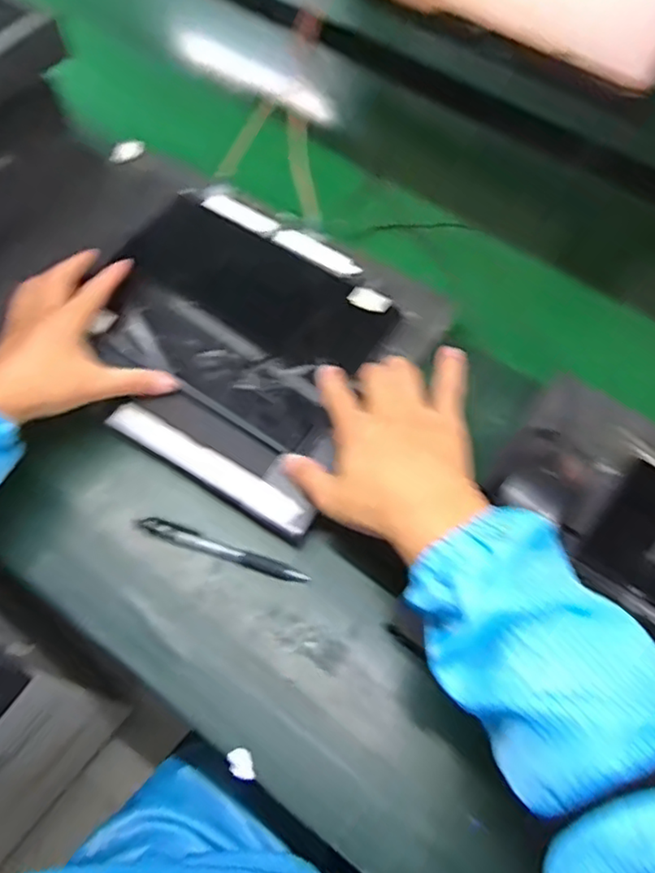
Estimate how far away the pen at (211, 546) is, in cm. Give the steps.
Edges: (136, 520), (306, 583)
Real size parallel to the image plane ≈ 14.2 cm
Apparent size = √((306 − 136)² + (583 − 520)²) = 181 px
Focal length ≈ 630 px
Distance = focal length × real size / apparent size = 630 × 14.2 / 181 = 49.4 cm
